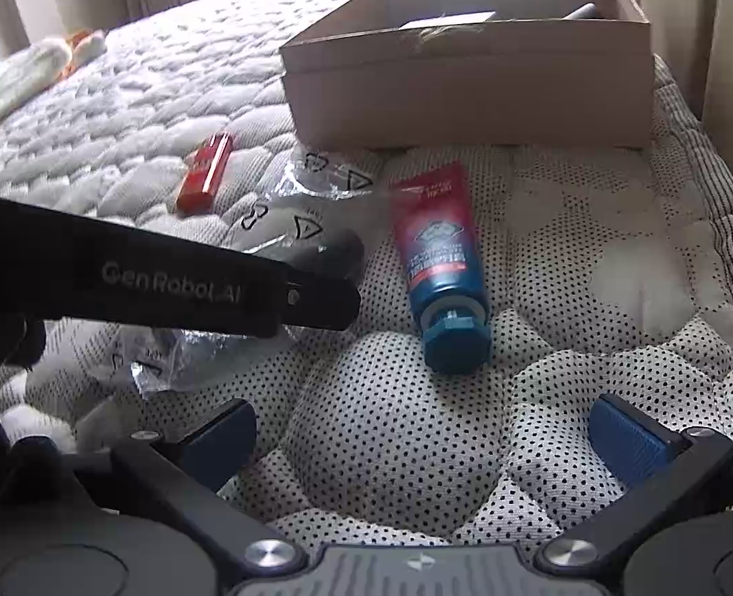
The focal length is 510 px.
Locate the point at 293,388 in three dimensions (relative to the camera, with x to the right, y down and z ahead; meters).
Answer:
(-0.026, 0.032, 0.179)

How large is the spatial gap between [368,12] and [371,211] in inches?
8.70

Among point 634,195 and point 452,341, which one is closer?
point 452,341

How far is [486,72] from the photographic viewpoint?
0.232m

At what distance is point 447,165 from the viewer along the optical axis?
0.247 meters

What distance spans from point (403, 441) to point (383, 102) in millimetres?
189

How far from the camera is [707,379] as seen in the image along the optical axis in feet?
0.446

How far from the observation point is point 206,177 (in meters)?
0.293

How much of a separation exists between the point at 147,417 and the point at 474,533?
0.383 ft

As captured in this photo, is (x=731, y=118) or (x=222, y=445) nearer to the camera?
(x=222, y=445)

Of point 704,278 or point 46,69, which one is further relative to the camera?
point 46,69

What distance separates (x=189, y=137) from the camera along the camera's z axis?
0.369m

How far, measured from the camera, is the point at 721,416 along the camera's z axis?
123 mm

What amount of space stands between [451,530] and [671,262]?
131mm

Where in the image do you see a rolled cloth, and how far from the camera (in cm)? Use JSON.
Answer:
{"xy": [15, 87], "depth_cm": 87.7}

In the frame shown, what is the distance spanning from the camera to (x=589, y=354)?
158 mm

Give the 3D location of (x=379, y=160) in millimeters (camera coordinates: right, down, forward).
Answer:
(6, -76, 279)

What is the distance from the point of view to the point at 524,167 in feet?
0.784
